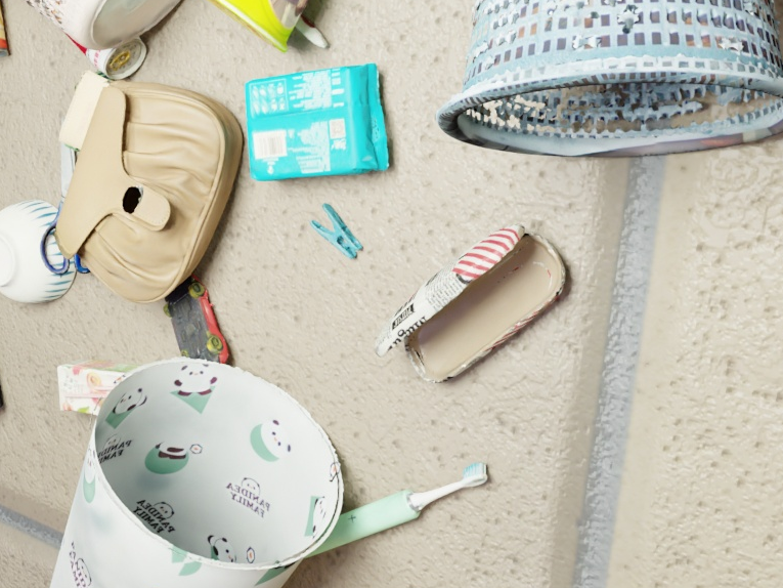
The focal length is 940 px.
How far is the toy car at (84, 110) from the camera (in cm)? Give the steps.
Endpoints: (97, 73), (66, 146)
True size ≈ 8.2 cm
Size in the image = √((97 − 66)² + (146 − 73)²) = 79 px
Depth = focal length × true size / size in the image = 940 × 8.2 / 79 = 97.6 cm
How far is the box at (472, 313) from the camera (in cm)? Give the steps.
Endpoints: (378, 355), (534, 234)
True size ≈ 15.7 cm
Size in the image = √((534 − 378)² + (355 − 234)²) = 197 px
Depth = focal length × true size / size in the image = 940 × 15.7 / 197 = 74.9 cm
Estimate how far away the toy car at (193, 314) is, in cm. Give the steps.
Endpoints: (192, 275), (227, 363)
True size ≈ 9.4 cm
Size in the image = √((227 − 192)² + (363 − 275)²) = 95 px
Depth = focal length × true size / size in the image = 940 × 9.4 / 95 = 93.0 cm
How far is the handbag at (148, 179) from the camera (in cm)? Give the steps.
Endpoints: (192, 90), (116, 294)
True size ≈ 20.4 cm
Size in the image = √((192 − 116)² + (294 − 90)²) = 218 px
Depth = focal length × true size / size in the image = 940 × 20.4 / 218 = 88.0 cm
